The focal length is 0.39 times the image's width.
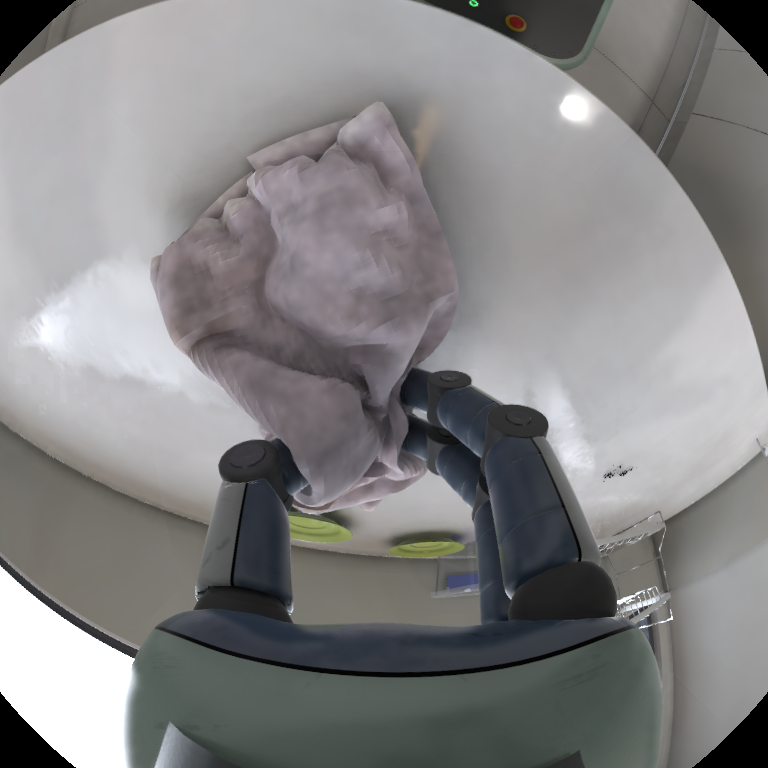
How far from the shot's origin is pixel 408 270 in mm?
84

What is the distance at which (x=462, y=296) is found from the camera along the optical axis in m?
0.132

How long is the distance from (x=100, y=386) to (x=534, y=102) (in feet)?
1.161

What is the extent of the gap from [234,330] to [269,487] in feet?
0.191

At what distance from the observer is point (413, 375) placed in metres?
0.111

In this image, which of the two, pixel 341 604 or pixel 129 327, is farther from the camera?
pixel 341 604

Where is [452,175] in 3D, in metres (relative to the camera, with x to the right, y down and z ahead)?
(0.026, -0.080, 0.092)

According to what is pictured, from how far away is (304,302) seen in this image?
0.082 metres

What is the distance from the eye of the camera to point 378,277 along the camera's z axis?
81mm

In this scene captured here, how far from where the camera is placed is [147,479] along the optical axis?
1.097 feet

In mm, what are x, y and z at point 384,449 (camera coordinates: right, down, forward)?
(0, 27, 119)

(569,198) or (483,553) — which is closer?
(483,553)

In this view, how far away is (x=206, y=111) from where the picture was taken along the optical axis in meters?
0.066

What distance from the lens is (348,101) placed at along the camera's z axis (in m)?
0.071

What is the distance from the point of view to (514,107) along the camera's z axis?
0.068 meters

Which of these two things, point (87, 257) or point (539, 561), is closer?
point (539, 561)

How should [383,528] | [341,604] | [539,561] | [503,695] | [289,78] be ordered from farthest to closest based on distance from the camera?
[341,604] > [383,528] > [289,78] > [539,561] > [503,695]

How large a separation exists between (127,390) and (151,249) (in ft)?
0.482

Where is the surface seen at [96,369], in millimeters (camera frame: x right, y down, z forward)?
(-244, -12, 168)

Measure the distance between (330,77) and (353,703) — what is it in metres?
0.147

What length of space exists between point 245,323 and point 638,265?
0.190 meters

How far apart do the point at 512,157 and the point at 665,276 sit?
0.118 metres

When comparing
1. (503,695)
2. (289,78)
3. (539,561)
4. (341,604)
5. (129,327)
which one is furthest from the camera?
(341,604)
